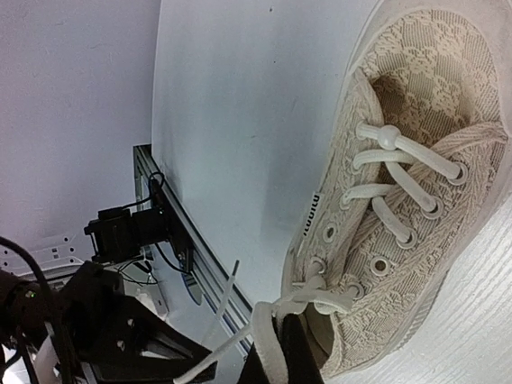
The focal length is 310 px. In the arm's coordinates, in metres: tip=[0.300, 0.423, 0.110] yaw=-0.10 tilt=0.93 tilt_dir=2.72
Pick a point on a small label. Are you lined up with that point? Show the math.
Small label: pixel (317, 198)
Spot straight below the gripper: (365, 281)
Offset right in the image ≈ -0.040 m
Offset up in the image ≈ 0.024 m
Image right, in the arm's axes = (cos(yaw), sin(yaw)) = (cos(-0.10), sin(-0.10)) = (0.995, -0.100)
Image up, in the arm's axes = (-sin(yaw), cos(yaw)) = (0.100, 0.995)
Move = offset right × image right + offset up × image up = -0.040 × (0.995, -0.100) + 0.024 × (0.100, 0.995) = (-0.037, 0.028) m
Goal = tip + move = (0.300, 0.423) + (-0.037, 0.028) = (0.263, 0.451) m
Distance to move = √((-0.037)² + 0.028²) = 0.046 m
Lined up (within 0.02 m)? 0.046 ≥ 0.02, so no
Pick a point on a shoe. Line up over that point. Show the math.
Shoe: pixel (449, 86)
Spot straight below the gripper: (365, 281)
Offset right in the image ≈ 0.015 m
Offset up in the image ≈ 0.078 m
Image right, in the arm's axes = (cos(yaw), sin(yaw)) = (cos(-0.10), sin(-0.10)) = (0.995, -0.100)
Image up, in the arm's axes = (-sin(yaw), cos(yaw)) = (0.100, 0.995)
Move = offset right × image right + offset up × image up = 0.015 × (0.995, -0.100) + 0.078 × (0.100, 0.995) = (0.023, 0.076) m
Goal = tip + move = (0.300, 0.423) + (0.023, 0.076) = (0.323, 0.499) m
Distance to move = √(0.023² + 0.076²) = 0.079 m
Lined up before moving (within 0.02 m)? 0.079 ≥ 0.02, so no
